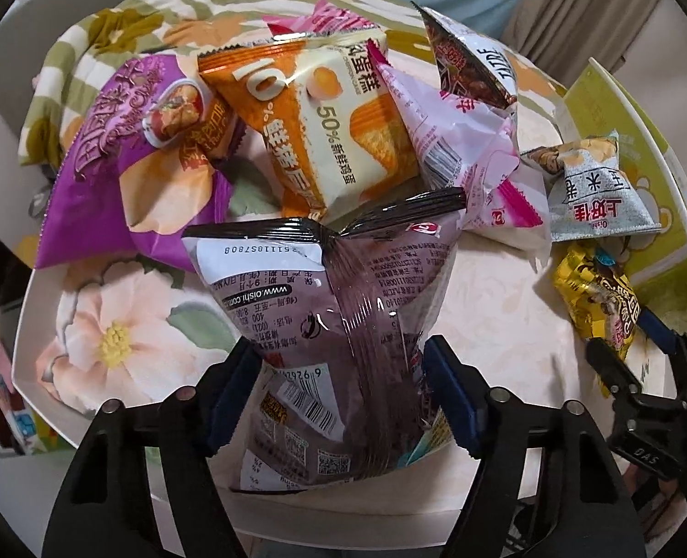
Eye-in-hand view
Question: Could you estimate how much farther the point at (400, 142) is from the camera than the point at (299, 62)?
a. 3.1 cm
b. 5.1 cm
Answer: a.

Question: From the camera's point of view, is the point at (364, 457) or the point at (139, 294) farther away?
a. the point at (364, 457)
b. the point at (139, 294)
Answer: b.

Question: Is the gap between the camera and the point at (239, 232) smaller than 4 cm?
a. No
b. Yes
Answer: a.

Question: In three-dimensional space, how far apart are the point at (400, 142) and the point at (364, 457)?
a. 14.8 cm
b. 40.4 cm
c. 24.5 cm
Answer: a.

